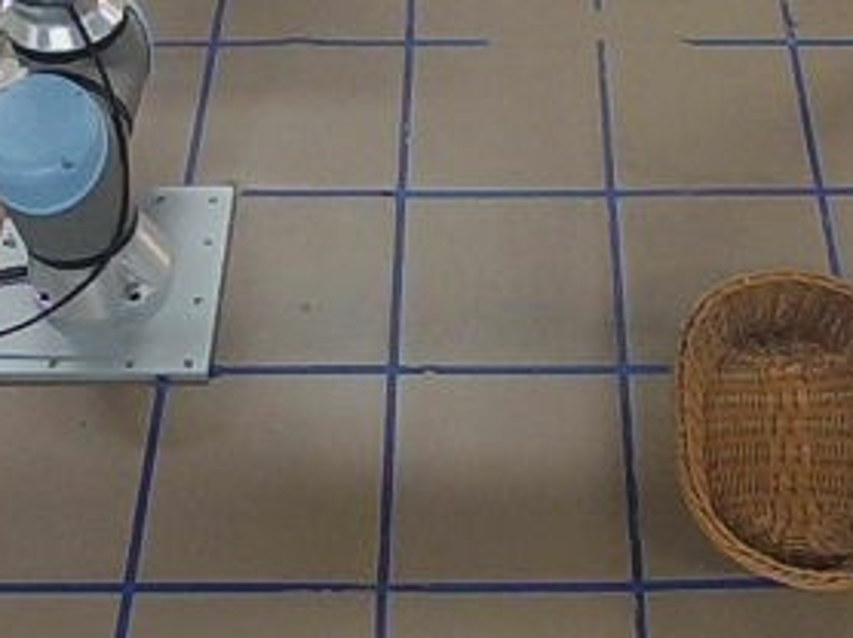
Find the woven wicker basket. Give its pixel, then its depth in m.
(805, 400), 1.141 m
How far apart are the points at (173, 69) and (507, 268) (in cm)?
51.6
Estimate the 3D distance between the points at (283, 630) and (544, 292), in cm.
45.6
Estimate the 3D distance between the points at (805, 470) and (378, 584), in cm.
42.8
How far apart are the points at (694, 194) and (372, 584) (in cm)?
58.9
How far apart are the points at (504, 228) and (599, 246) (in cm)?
11.0
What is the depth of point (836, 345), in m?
1.165
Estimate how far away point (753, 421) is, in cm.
112.9
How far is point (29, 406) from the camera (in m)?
1.161
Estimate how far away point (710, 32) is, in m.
1.438
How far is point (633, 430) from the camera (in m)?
1.145
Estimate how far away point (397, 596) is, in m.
1.059
